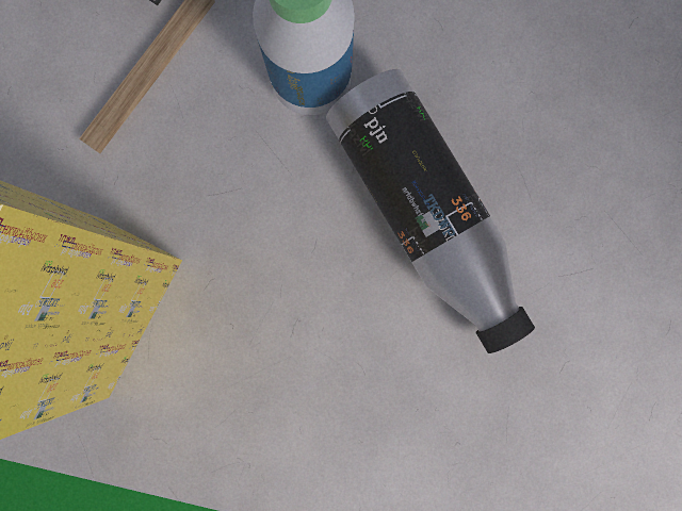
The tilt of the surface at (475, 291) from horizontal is 29°.
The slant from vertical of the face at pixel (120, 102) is 90°.
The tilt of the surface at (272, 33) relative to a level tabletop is 62°.
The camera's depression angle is 85°.
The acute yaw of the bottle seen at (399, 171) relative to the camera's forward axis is 32°.
